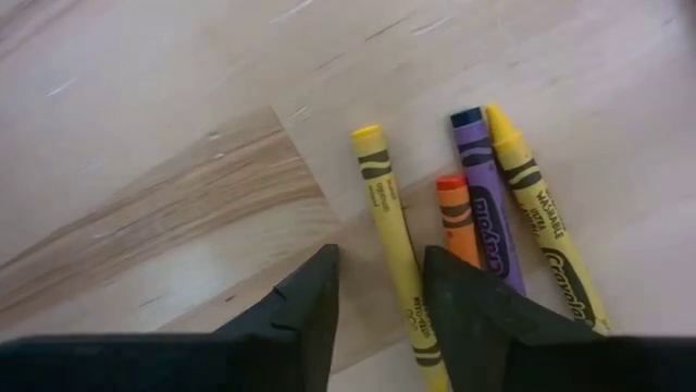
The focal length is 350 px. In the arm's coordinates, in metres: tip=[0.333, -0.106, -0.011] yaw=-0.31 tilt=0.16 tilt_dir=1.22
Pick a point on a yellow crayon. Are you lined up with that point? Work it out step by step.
Yellow crayon: pixel (390, 234)
Where the gripper would land: (383, 260)
Error right in the image ≈ 0.001 m
Error up in the image ≈ 0.011 m
Image right, in the arm's axes = (cos(yaw), sin(yaw)) = (cos(-0.31), sin(-0.31)) = (0.952, -0.305)
Image up, in the arm's axes = (-sin(yaw), cos(yaw)) = (0.305, 0.952)
Move = error right · image right + error up · image up = 0.001 · (0.952, -0.305) + 0.011 · (0.305, 0.952) = (0.004, 0.010) m
New position = tip + move = (0.333, -0.106) + (0.004, 0.010) = (0.337, -0.096) m
Distance to move = √(0.004² + 0.010²) = 0.011 m
Lined up (within 0.02 m)? 0.011 < 0.02, so yes
